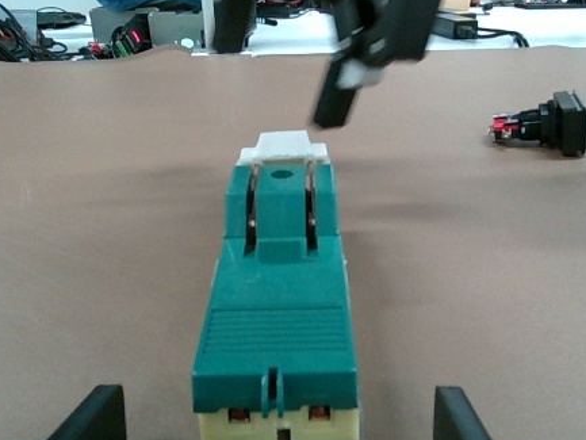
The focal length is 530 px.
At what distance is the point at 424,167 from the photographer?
1.103 ft

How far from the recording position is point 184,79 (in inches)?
23.05

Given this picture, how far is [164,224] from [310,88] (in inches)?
11.90

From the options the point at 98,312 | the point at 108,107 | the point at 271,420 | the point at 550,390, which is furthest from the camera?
the point at 108,107

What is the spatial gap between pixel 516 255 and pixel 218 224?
0.146 m

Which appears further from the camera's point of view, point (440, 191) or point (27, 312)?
point (440, 191)

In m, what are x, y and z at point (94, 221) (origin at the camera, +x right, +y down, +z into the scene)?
(-0.105, 0.001, 0.282)

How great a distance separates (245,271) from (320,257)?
0.026 metres

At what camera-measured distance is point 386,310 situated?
20.3 centimetres

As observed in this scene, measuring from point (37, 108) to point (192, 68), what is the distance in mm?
202

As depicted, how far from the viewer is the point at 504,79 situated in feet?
1.804

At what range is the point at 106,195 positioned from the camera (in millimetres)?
311

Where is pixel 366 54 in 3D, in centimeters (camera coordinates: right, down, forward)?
(3.1, -7.1, 22.3)

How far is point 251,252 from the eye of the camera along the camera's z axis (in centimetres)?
18.5

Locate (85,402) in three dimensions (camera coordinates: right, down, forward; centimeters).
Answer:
(-5.5, 4.8, 14.0)

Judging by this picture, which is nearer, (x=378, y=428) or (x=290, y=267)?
(x=378, y=428)

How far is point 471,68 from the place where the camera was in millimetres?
603

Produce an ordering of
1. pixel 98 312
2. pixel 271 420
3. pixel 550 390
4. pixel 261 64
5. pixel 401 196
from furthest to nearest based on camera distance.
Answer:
pixel 261 64 → pixel 401 196 → pixel 98 312 → pixel 550 390 → pixel 271 420

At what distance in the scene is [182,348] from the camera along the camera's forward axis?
18.9 cm

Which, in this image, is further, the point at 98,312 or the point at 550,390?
the point at 98,312

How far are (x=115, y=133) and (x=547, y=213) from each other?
31.8 cm

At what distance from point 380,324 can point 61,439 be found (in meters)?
0.114

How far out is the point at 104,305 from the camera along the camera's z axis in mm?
213
